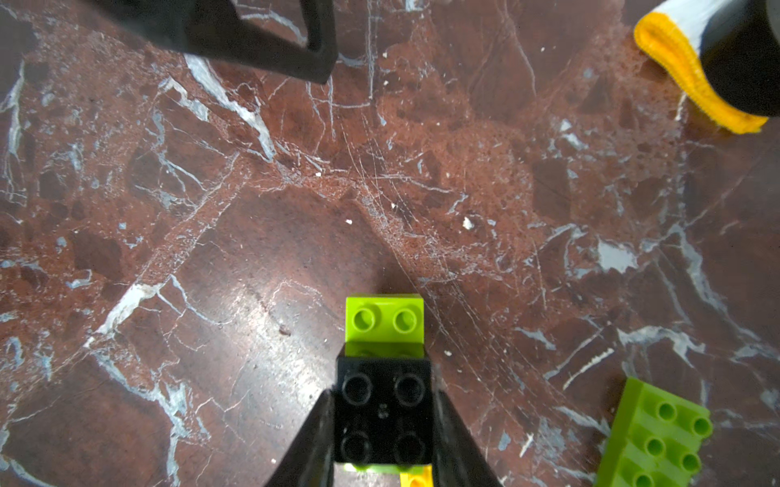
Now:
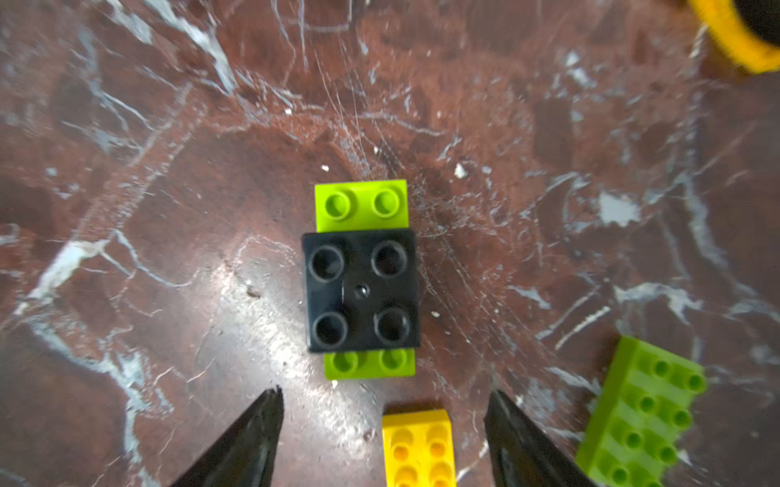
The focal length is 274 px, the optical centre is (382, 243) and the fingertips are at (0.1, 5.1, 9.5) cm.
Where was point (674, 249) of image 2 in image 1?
[673, 294]
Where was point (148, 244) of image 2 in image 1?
[197, 287]
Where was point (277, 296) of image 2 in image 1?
[305, 334]
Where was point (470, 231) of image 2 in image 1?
[478, 276]
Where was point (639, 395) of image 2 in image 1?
[646, 437]
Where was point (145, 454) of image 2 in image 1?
[184, 478]
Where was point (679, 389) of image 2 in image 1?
[686, 432]
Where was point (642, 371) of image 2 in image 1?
[647, 414]
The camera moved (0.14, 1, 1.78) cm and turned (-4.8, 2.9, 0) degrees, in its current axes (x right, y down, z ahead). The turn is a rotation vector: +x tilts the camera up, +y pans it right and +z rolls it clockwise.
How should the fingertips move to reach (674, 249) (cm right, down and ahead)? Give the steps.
In image 1: (673, 294)
Lens distortion: small
Without the rotation = (673, 294) rotated by (4.8, -2.9, 0) degrees = (642, 269)
Parallax in x = 642 - 674 = -32 px
Pixels from centre = 642 - 382 = 260 px
Depth = (focal length · move right - pixels from centre · move ahead) / parallax = (274 · 0.14 - 260 · 1.78) / (-32) = (38.36 - 462.8) / (-32) = -424.44 / (-32) = 13.3 cm
Right of the camera ≈ 14.3 cm
Down from the camera ≈ 0.2 cm
From the fingertips = (right, down, depth) - fingertips = (14.3, 0.2, 13.3) - (0.1, 5.1, 9.5) = (14.2, -4.9, 3.8) cm
If I closed now, would that point be between the fingertips? no
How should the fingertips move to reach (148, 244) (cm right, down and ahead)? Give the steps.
In image 1: (197, 287)
Lens distortion: small
Without the rotation = (197, 287) rotated by (4.8, -2.9, 0) degrees = (178, 265)
Parallax in x = 178 - 148 = 30 px
Pixels from centre = 178 - 382 = -204 px
Depth = (focal length · move right - pixels from centre · move ahead) / parallax = (274 · 0.14 - (-204) · 1.78) / 30 = (38.36 - (-363.12)) / 30 = 401.48 / 30 = 13.4 cm
Right of the camera = (x - centre x) · depth / focal length = (148 - 382) · 13.4 / 274 = -11.4 cm
Down from the camera = (y - centre y) · depth / focal length = (244 - 243) · 13.4 / 274 = 0.0 cm
From the fingertips = (right, down, depth) - fingertips = (-11.4, 0.0, 13.4) - (0.1, 5.1, 9.5) = (-11.5, -5.1, 3.9) cm
If I closed now, would that point be between the fingertips? no
